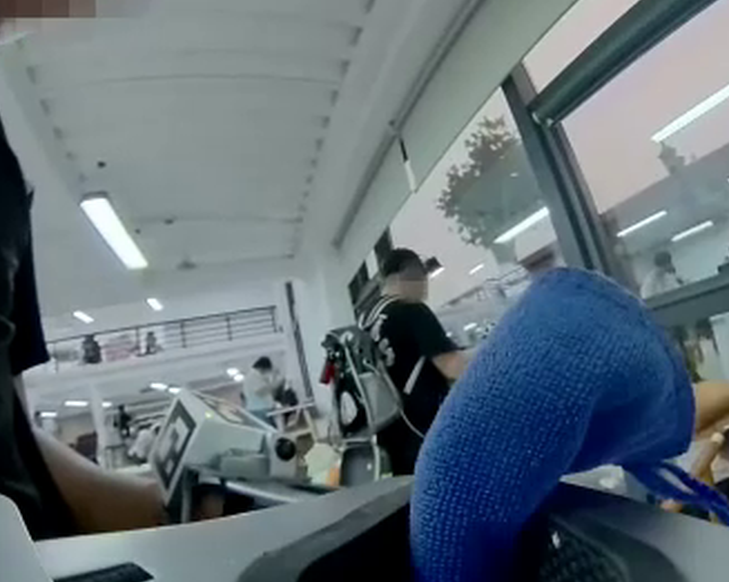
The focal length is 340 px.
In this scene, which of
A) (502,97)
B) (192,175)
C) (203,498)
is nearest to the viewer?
(203,498)

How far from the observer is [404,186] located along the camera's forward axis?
6.490 feet

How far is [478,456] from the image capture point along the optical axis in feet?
0.21

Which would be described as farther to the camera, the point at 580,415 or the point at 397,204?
the point at 397,204

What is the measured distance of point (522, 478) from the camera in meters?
0.06

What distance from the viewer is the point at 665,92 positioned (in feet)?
2.04

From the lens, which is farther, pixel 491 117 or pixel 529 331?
pixel 491 117

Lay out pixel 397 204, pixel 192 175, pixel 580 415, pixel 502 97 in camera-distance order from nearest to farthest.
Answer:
pixel 580 415, pixel 502 97, pixel 397 204, pixel 192 175

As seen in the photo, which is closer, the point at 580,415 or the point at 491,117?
the point at 580,415

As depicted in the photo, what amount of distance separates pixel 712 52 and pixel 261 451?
3.993 ft

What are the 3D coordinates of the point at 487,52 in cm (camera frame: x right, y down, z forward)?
(43.7, -99.0, 116.3)

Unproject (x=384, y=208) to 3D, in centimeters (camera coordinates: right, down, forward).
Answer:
(12.3, -56.3, 229.7)

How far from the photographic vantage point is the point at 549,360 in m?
0.06

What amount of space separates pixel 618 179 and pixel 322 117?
196.2cm

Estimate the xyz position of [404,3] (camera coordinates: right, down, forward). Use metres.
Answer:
(0.101, -1.350, 1.338)

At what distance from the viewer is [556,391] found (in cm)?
5.9

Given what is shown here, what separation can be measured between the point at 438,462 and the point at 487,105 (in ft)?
5.12

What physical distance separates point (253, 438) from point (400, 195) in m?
1.96

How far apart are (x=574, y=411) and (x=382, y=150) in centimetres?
235.1

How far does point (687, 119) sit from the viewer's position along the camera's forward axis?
0.58 m

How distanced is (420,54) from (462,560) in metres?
1.91

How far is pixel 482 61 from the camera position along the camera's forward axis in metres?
1.20

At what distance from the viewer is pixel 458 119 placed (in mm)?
1401
